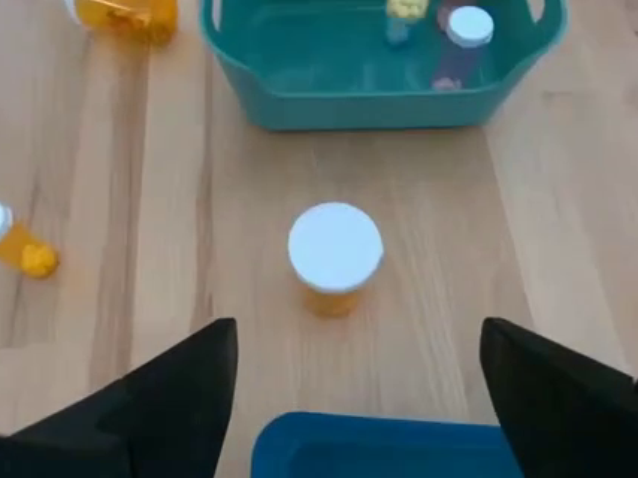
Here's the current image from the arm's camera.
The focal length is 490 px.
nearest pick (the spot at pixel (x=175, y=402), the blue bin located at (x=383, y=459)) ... The spot at pixel (x=175, y=402).
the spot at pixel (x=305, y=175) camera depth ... 321 mm.
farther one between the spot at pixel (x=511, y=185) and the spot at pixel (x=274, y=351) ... The spot at pixel (x=511, y=185).
